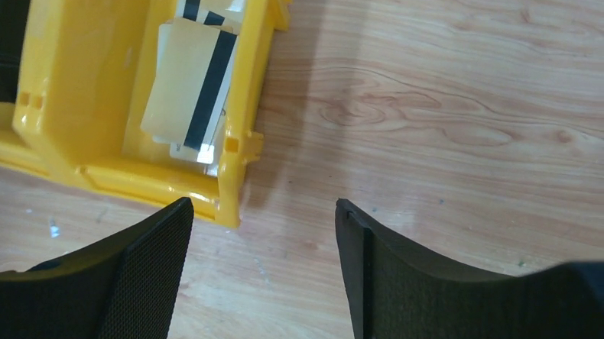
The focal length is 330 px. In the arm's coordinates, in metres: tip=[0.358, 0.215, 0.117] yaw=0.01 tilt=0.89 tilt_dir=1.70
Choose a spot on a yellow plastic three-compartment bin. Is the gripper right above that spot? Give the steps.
Yellow plastic three-compartment bin: at (66, 137)
Going straight down, the gripper lands at: (288, 192)
Gap right in the image ≈ -0.125 m
Gap up in the image ≈ 0.036 m
Image right, in the arm's axes = (cos(yaw), sin(yaw)) = (cos(0.01), sin(0.01)) = (1.000, 0.010)
Image up, in the arm's axes = (-sin(yaw), cos(yaw)) = (-0.010, 1.000)
Move = gap right × image right + gap up × image up = -0.125 × (1.000, 0.010) + 0.036 × (-0.010, 1.000) = (-0.125, 0.035) m
Goal = tip + move = (0.358, 0.215) + (-0.125, 0.035) = (0.233, 0.250) m
Distance to move = √((-0.125)² + 0.035²) = 0.130 m
Lined up (within 0.02 m)? 0.130 ≥ 0.02, so no
